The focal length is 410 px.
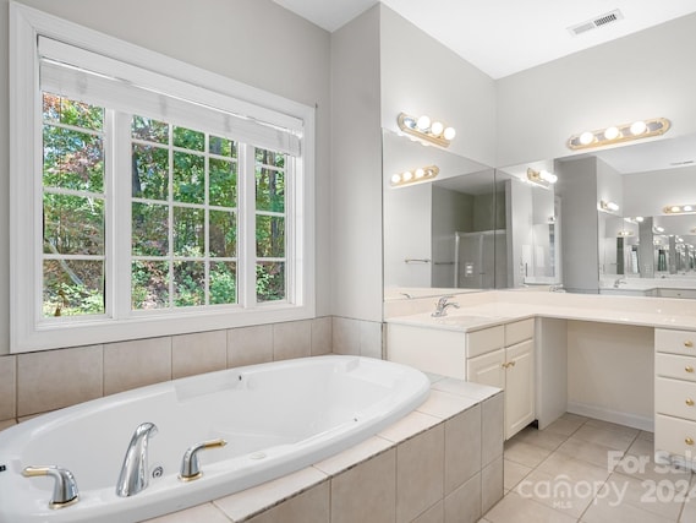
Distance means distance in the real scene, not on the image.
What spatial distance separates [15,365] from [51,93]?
1.14m

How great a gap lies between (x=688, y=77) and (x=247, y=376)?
3.26 m

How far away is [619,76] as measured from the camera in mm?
2914

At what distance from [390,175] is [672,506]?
222cm

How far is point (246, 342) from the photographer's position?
2347 mm

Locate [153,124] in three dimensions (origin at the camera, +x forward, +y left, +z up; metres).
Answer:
(2.13, 1.02, 0.72)

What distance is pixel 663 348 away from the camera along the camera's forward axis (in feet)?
7.53

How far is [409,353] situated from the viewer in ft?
8.11

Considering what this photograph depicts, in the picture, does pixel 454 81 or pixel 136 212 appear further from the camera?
pixel 454 81

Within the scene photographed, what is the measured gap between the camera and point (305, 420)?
215 centimetres

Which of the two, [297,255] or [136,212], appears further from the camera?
[297,255]

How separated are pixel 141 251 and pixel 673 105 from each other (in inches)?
133

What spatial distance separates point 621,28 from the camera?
280 cm

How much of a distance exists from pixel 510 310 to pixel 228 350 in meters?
2.02

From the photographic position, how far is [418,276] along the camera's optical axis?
280 centimetres

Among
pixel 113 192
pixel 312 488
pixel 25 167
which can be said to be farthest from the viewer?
pixel 113 192

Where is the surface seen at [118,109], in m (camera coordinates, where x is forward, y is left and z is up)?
(1.89, 1.07, 0.71)

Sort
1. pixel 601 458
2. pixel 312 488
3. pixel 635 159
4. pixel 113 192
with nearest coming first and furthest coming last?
pixel 312 488 → pixel 113 192 → pixel 601 458 → pixel 635 159

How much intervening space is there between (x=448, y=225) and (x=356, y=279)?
0.89m

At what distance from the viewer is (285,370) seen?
7.26 feet

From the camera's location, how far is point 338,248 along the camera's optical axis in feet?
9.15

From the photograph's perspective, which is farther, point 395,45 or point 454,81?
point 454,81

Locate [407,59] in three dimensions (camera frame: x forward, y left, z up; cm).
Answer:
(276, -40, 136)
